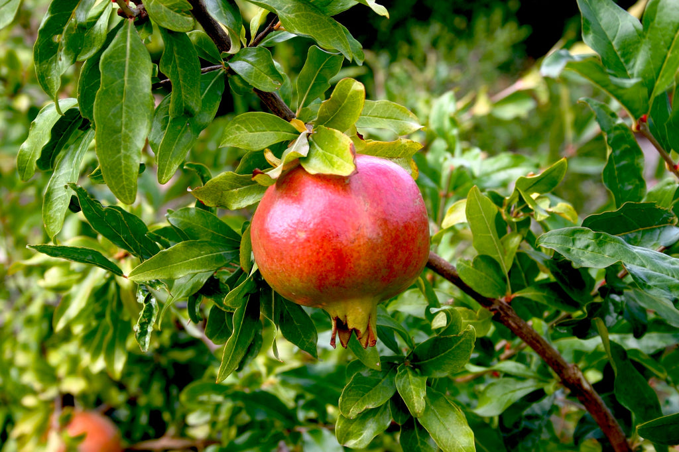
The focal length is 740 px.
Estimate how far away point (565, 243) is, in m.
0.38
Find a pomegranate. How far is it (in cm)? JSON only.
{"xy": [343, 242], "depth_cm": 32.0}
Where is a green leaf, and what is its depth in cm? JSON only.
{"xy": [123, 111], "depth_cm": 32.9}
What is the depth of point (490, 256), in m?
0.44
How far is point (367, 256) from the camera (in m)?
0.32
